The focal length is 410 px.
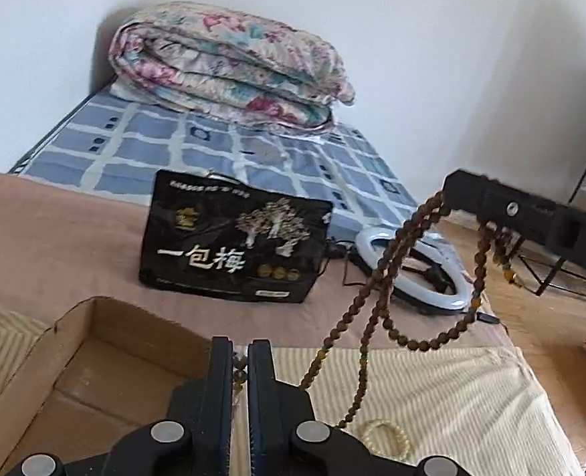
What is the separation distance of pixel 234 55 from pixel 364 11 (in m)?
0.766

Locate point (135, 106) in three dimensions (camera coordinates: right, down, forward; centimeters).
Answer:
(-44.0, -38.0, 107.6)

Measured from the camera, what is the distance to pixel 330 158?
126.9 centimetres

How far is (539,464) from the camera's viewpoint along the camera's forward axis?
1.523 feet

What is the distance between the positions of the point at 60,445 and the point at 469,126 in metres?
2.082

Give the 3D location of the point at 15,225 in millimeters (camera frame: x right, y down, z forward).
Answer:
(-383, -19, 480)

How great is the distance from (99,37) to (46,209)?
2.346ft

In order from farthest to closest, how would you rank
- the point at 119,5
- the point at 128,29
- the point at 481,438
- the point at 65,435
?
1. the point at 119,5
2. the point at 128,29
3. the point at 481,438
4. the point at 65,435

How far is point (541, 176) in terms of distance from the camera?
2.128m

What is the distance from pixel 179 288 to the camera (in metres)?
0.514

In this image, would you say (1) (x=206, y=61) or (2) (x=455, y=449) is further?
(1) (x=206, y=61)

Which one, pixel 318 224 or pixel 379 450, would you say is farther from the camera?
pixel 318 224

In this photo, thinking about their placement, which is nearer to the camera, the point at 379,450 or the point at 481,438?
the point at 379,450

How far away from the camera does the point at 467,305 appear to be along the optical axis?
73.2 cm

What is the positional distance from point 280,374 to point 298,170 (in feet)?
2.292

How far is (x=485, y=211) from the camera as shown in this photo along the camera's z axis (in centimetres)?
17.0

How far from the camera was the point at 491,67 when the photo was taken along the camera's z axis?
1736 millimetres

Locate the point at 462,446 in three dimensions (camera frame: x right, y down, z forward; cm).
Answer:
(22.8, 26.5, 45.5)

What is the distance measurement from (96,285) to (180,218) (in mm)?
135

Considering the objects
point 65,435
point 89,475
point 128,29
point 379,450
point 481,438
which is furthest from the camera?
point 128,29

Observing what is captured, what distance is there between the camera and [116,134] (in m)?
0.887

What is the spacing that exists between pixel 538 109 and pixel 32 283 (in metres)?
2.346

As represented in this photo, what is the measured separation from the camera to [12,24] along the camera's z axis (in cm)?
46.8
